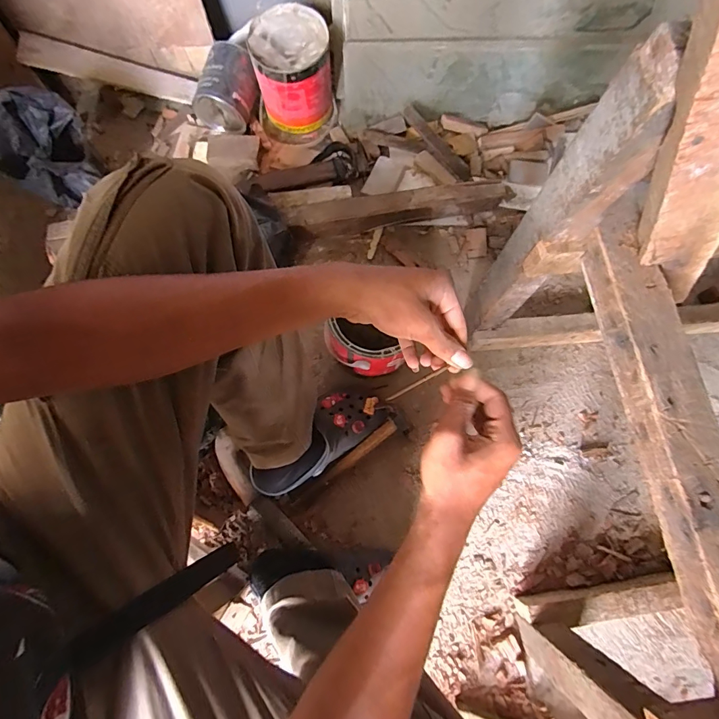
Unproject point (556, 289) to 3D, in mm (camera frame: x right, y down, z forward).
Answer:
(394, -140, 812)

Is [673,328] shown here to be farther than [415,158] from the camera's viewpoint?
No

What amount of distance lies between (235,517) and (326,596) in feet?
0.81

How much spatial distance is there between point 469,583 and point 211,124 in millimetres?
1028

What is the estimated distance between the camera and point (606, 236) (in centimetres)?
43.8

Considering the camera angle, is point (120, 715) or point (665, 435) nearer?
point (120, 715)

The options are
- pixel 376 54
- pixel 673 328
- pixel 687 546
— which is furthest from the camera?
pixel 376 54

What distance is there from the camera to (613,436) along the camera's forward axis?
29.11 inches

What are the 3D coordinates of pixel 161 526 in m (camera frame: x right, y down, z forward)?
(-0.181, 0.152, 0.371)

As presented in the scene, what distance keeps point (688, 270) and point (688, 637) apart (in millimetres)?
611

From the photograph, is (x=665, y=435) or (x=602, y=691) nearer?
(x=665, y=435)

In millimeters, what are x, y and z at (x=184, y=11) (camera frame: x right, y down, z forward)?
(-340, -674, 788)

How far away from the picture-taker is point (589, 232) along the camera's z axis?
0.44 meters

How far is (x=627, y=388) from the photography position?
1.355ft

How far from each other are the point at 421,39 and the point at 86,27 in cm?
66.2

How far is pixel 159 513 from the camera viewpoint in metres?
0.37

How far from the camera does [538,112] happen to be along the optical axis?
0.86 metres

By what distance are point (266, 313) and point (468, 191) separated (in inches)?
23.48

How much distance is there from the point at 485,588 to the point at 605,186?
61.7 cm

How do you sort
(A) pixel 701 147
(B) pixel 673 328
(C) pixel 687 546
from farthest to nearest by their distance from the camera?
(B) pixel 673 328 > (C) pixel 687 546 > (A) pixel 701 147

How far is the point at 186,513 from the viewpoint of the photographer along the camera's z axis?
380 millimetres

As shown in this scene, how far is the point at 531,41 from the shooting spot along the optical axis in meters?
0.81

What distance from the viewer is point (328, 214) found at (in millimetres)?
774
